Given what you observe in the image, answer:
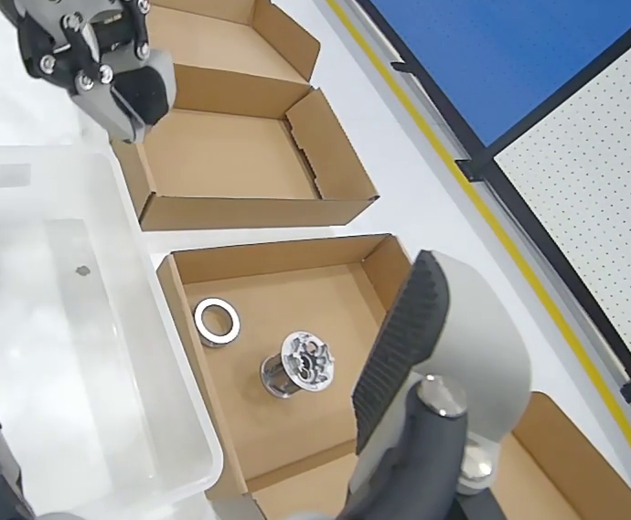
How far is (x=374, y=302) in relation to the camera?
574 mm

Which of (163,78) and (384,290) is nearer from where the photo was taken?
(163,78)

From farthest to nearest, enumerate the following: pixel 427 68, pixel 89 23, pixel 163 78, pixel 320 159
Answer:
pixel 427 68, pixel 320 159, pixel 163 78, pixel 89 23

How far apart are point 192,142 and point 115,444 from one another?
35.0cm

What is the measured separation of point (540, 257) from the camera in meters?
1.028

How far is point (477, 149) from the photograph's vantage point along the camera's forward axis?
1135mm

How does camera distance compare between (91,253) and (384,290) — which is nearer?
(91,253)

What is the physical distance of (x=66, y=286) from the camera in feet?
1.191

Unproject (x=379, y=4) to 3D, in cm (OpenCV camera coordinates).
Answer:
(18.0, -68.8, 123.1)

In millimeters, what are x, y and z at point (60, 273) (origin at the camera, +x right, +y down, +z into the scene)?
(-226, 18, 364)

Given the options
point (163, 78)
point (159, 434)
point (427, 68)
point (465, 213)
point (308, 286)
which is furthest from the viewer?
point (427, 68)

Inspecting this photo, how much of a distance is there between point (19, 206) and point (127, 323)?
0.513ft

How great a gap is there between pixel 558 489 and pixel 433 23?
3.459ft

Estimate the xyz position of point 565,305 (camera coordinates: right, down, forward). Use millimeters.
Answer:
(470, 92, 962)

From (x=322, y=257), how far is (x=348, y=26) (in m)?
0.876

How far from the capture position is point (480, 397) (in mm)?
91

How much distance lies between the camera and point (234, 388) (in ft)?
1.347

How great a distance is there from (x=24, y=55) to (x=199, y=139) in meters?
0.330

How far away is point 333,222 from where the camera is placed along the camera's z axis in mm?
592

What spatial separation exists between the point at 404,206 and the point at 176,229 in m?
0.459

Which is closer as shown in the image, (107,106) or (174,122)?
(107,106)

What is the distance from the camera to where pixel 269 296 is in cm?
48.5

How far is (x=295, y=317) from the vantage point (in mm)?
491
